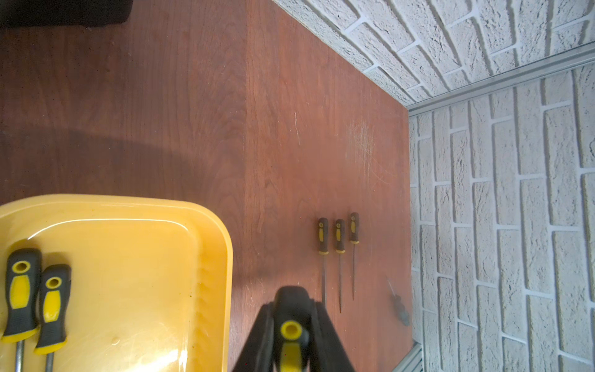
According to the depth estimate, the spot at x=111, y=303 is 193 mm from the camera.
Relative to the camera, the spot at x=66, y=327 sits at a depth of 174 mm.
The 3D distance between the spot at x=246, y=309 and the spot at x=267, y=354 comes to 249 mm.
